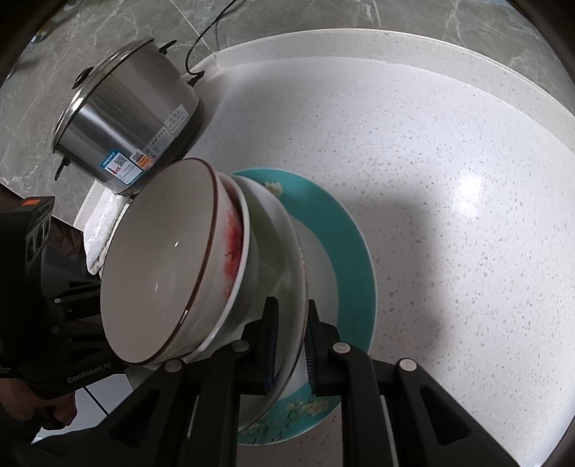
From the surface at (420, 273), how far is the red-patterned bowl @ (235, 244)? From the surface at (420, 273) to the red-patterned bowl @ (235, 244) it is 133 mm.
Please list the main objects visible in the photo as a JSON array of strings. ["bowls", "plate", "metal pot", "table", "gripper"]
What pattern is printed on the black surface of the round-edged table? The table surface is not black; it is white.
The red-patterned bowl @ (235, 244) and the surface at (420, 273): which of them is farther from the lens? For the red-patterned bowl @ (235, 244) versus the surface at (420, 273), the deeper object is the surface at (420, 273).
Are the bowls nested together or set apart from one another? Nested together
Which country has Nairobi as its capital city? Nairobi is the capital city of Kenya.
